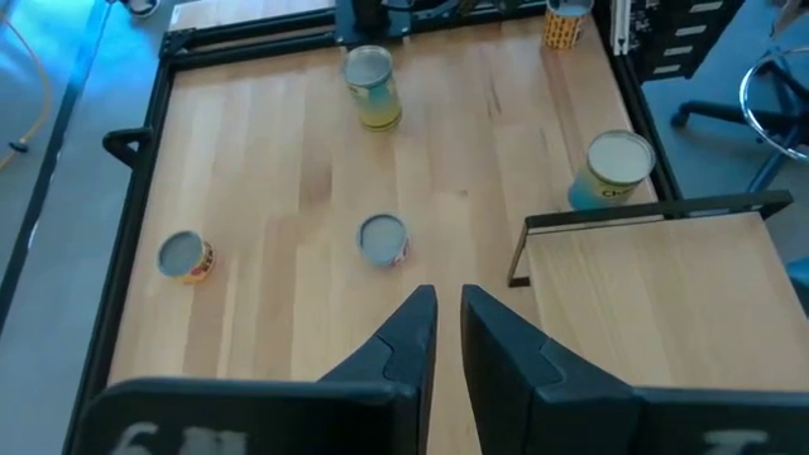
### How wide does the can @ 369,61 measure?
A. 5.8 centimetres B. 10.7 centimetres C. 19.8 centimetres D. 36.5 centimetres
A

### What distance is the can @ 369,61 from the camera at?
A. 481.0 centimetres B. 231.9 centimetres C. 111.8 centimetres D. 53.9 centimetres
D

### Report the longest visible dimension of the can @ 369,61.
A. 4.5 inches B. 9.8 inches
A

